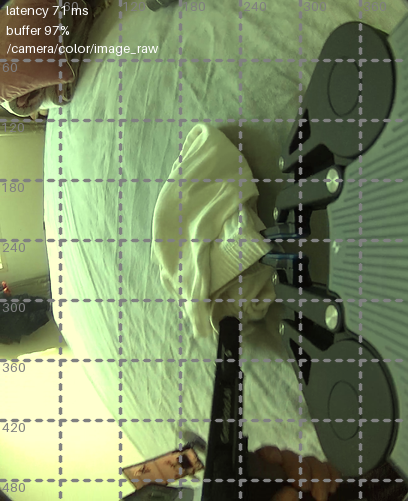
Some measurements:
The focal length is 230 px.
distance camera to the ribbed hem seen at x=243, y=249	13.9 centimeters
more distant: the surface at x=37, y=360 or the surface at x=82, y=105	The surface at x=37, y=360
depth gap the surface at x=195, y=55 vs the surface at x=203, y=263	6.5 centimeters
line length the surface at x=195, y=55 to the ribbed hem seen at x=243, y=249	25.7 centimeters
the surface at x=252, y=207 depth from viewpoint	15.8 centimeters
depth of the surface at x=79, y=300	77.9 centimeters
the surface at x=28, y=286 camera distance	205.2 centimeters
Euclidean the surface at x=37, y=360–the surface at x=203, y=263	256.5 centimeters
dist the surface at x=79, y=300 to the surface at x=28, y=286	203.3 centimeters
